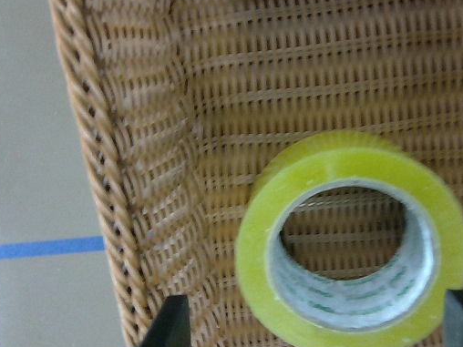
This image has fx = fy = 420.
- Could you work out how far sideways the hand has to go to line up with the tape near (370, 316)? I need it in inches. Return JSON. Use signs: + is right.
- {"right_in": 1.3}
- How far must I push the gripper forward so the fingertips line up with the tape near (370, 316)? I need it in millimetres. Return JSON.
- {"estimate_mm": 49}
